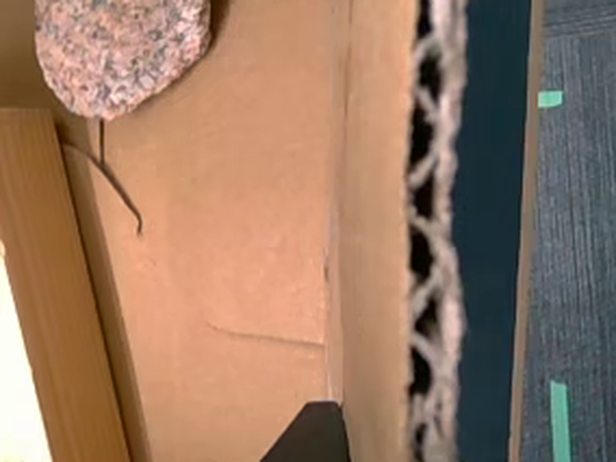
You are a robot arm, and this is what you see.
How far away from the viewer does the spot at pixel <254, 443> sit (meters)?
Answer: About 0.250 m.
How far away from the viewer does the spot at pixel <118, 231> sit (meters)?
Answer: About 0.260 m.
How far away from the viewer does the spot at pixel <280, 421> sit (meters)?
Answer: About 0.246 m.
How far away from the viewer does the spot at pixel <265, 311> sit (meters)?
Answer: About 0.243 m.
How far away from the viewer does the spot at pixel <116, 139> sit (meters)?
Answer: About 0.257 m.
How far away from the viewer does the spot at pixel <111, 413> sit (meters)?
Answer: About 0.263 m.
